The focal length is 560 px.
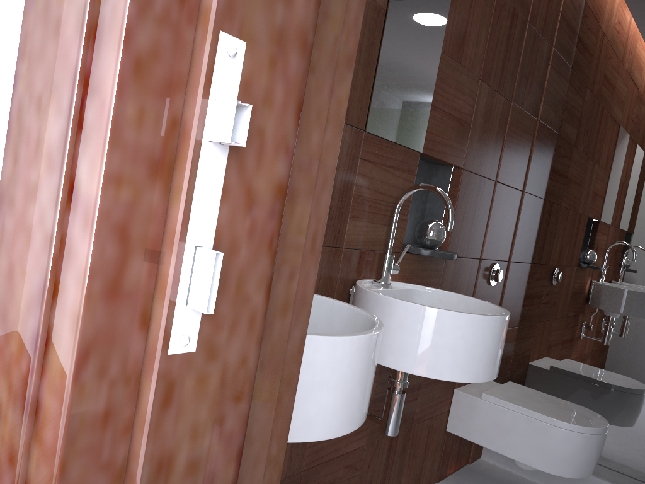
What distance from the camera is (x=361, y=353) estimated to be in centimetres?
90

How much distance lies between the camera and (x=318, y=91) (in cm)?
32

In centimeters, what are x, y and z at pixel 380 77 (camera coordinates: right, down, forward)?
(16, -44, 150)

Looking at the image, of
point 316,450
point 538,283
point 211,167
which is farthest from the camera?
point 538,283

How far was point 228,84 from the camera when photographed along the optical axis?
237 mm

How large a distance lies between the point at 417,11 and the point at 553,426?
152cm

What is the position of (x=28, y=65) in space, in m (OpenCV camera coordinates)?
(-0.13, -0.08, 0.25)

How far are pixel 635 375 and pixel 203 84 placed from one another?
270 cm

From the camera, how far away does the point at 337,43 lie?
0.33m

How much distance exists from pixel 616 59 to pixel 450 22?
49.3 inches

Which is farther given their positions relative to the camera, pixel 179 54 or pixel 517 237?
pixel 517 237

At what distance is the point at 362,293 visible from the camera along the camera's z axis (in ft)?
4.72

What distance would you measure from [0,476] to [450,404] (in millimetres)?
2226

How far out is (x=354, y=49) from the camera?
347mm

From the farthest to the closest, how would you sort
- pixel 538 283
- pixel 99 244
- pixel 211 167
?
pixel 538 283
pixel 211 167
pixel 99 244

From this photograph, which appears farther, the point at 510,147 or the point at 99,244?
the point at 510,147

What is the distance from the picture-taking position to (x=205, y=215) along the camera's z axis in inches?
9.4

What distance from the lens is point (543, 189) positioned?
2.67 m

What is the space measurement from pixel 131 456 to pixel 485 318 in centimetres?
119

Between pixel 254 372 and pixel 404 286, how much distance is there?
145cm

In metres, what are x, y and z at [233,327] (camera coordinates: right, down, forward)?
(-0.04, 0.04, 0.26)

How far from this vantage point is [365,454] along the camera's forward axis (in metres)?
1.81

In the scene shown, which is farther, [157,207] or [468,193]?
[468,193]
